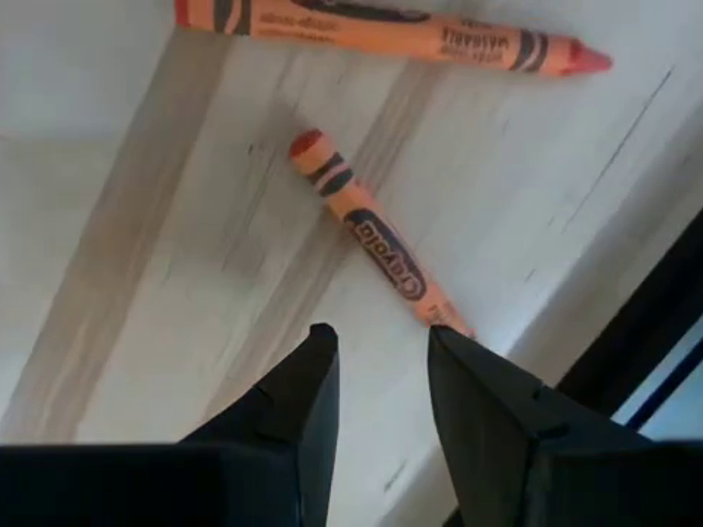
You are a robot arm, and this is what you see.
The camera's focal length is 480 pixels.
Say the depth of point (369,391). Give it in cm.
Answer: Maybe 13.7 centimeters.
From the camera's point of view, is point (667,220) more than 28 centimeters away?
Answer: No
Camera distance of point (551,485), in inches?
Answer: Approximately 2.2 inches.
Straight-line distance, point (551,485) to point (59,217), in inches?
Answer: Just about 4.0 inches.
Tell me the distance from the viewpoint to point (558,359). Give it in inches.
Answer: Point (558,359) sits about 5.8 inches away.
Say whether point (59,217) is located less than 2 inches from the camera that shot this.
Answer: No
